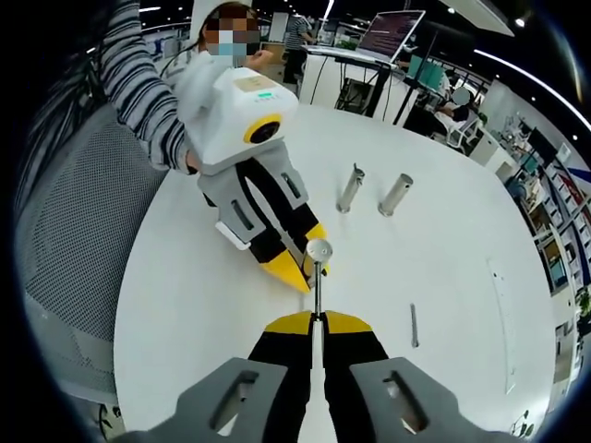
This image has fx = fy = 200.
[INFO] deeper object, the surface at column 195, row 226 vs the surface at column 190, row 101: The surface at column 195, row 226
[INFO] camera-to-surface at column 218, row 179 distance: 13.4 cm
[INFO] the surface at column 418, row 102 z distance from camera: 162.1 cm
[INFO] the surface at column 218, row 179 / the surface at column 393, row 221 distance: 22.6 cm
